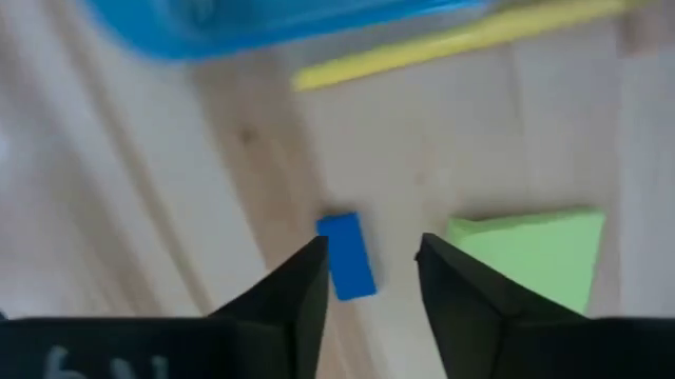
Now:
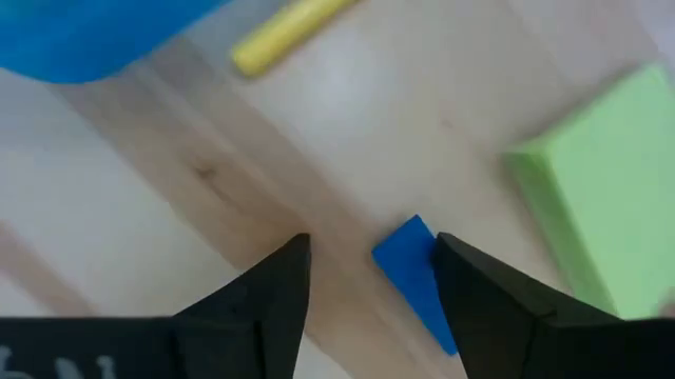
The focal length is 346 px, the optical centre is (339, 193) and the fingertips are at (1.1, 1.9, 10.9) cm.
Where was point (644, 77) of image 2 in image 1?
[587, 219]
